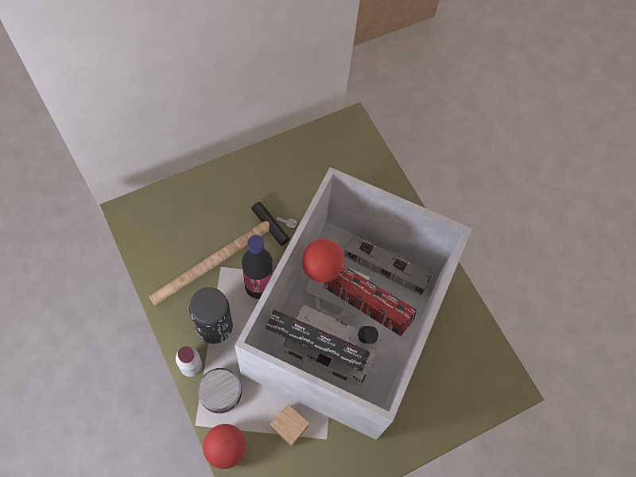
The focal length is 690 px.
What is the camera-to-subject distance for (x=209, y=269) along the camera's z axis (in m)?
1.48

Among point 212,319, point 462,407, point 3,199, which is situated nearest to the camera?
point 212,319

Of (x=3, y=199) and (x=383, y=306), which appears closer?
(x=383, y=306)

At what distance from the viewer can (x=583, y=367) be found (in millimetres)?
2222

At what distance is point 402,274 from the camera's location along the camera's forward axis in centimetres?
147.3

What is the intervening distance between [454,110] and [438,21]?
0.43 meters

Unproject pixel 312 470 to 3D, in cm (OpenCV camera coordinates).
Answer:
(-1.2, 44.8, 134.1)

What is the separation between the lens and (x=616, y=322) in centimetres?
229.1

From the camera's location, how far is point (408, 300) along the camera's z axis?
1.49 metres

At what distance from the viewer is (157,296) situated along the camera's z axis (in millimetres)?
1441

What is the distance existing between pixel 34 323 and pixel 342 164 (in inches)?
46.88

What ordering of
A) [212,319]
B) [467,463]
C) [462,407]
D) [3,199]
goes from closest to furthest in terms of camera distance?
[212,319]
[462,407]
[467,463]
[3,199]

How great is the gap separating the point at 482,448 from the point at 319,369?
97.7 centimetres

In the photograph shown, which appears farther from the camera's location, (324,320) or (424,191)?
(424,191)

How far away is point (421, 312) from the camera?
4.856 ft

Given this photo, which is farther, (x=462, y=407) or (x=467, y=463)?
(x=467, y=463)

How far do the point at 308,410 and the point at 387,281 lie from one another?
0.33 m

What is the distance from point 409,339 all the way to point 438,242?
8.56 inches

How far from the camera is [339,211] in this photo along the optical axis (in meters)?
1.49

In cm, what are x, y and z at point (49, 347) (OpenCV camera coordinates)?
(-83.6, 33.8, 216.0)

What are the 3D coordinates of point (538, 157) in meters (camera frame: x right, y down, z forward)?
(0.808, -0.298, 2.539)

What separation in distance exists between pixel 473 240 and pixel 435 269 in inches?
35.97

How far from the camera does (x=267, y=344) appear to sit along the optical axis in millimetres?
1434
